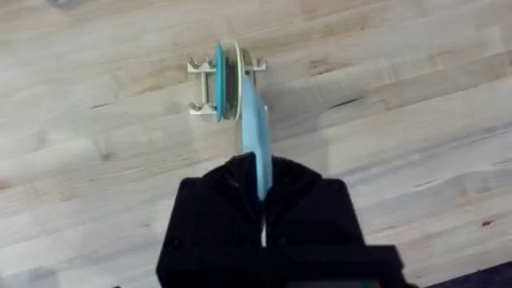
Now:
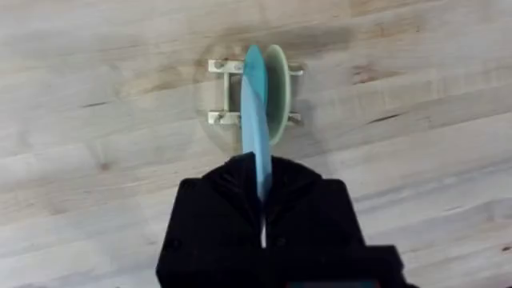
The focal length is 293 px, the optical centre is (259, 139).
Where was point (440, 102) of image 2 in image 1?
[393, 86]
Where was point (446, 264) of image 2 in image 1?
[426, 241]
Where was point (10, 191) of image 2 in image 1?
[30, 182]
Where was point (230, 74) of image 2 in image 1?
[206, 73]
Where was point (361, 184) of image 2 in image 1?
[330, 163]
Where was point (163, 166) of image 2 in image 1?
[155, 155]
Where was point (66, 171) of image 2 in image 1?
[75, 163]
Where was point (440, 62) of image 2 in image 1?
[387, 52]
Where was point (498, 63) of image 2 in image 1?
[440, 49]
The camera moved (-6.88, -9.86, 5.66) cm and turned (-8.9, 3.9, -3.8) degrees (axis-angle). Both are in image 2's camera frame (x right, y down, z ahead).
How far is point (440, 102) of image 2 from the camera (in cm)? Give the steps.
Match in image 1: (393, 86)
Lens distortion: small
Without the rotation = (393, 86) rotated by (8.9, -3.9, 3.8) degrees = (379, 48)
Disparity in x = 379 - 440 = -61 px
Pixels from centre = 379 - 259 = 120 px
Depth = (focal length × move right - pixels from centre × move ahead) / disparity = (293 × (-6.88) - 120 × 5.66) / (-61) = (-2015.84 - 679.2) / (-61) = -2695.04 / (-61) = 44.2 cm
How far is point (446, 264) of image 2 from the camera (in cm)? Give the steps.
Match in image 1: (426, 241)
Lens distortion: small
Without the rotation = (426, 241) rotated by (8.9, -3.9, 3.8) degrees = (389, 199)
Disparity in y = 199 - 264 = -65 px
Pixels from centre = 199 - 139 = 60 px
Depth = (focal length × move down - pixels from centre × move ahead) / disparity = (293 × (-9.86) - 60 × 5.66) / (-65) = (-2888.98 - 339.6) / (-65) = -3228.58 / (-65) = 49.7 cm
